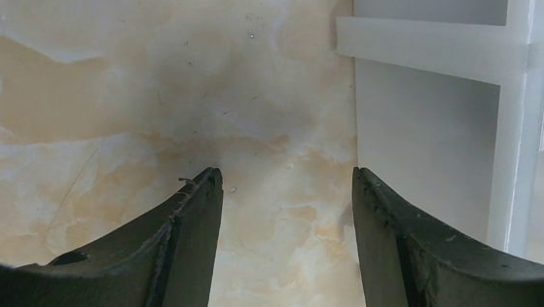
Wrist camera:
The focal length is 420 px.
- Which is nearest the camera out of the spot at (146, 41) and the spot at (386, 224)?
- the spot at (386, 224)
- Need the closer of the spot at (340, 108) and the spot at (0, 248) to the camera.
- the spot at (0, 248)
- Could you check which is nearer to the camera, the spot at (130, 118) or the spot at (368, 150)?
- the spot at (130, 118)
